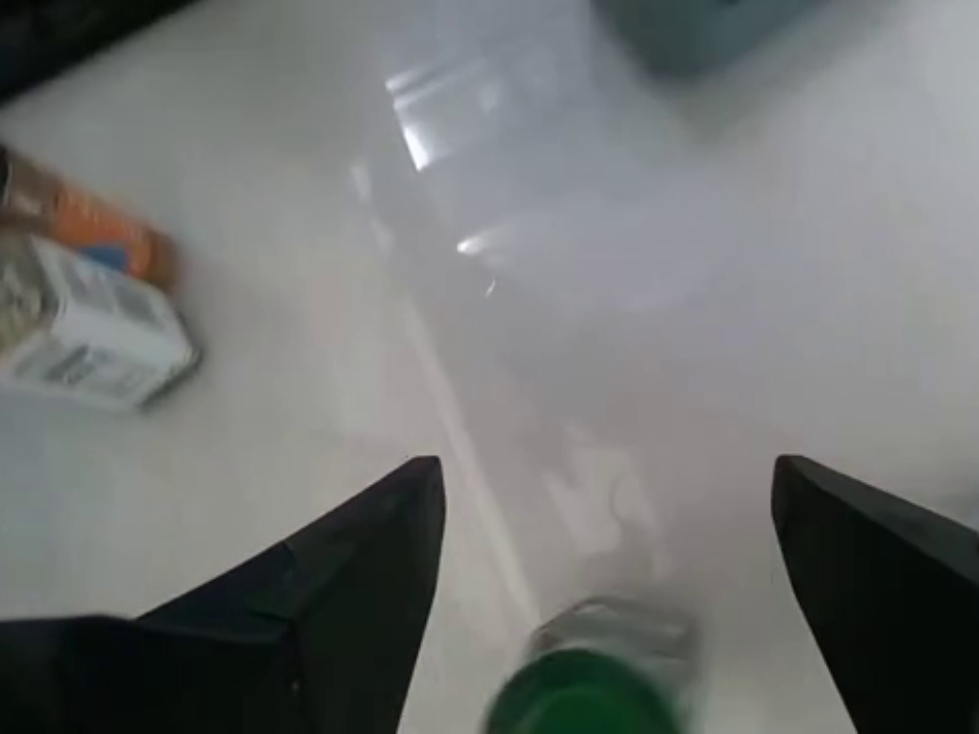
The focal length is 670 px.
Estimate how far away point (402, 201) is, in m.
0.30
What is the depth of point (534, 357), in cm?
27.0
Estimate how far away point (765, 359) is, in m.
0.25
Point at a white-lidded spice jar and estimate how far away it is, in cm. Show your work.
Location: (52, 326)
Opposite edges: (7, 386), (52, 244)
Size in pixels = √((52 − 7)² + (386 − 244)²) = 149 px
Physical size ≈ 5.4 cm
Depth = focal length × physical size / size in pixels = 670 × 5.4 / 149 = 24.3 cm
